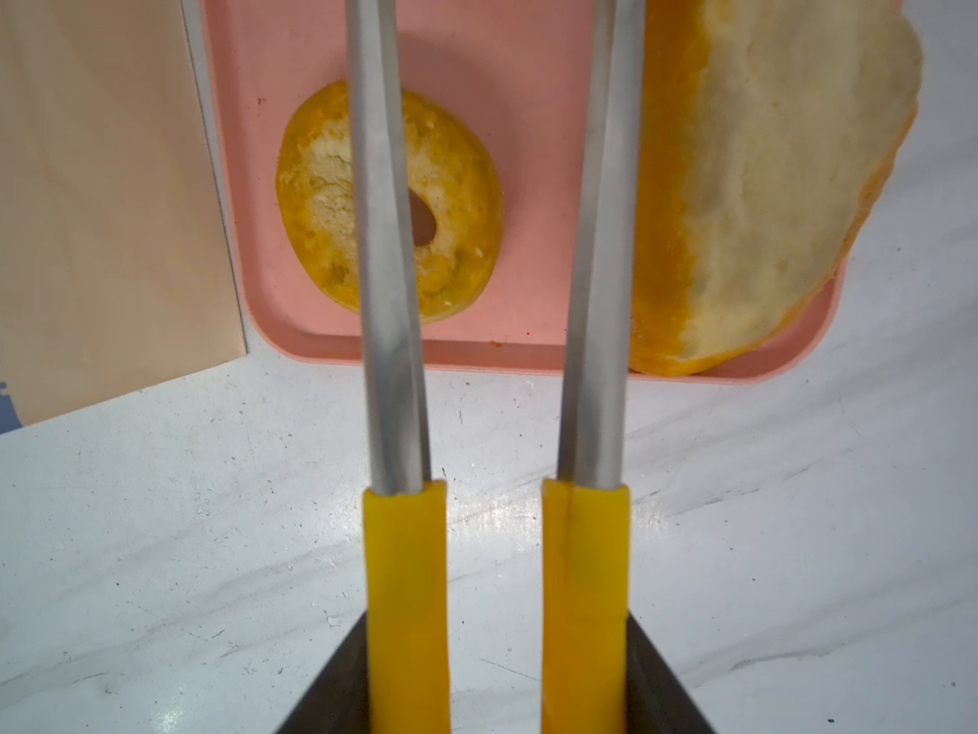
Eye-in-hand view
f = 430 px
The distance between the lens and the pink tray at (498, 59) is 0.18 m.
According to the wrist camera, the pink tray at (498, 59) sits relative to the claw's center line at 0.12 m up.
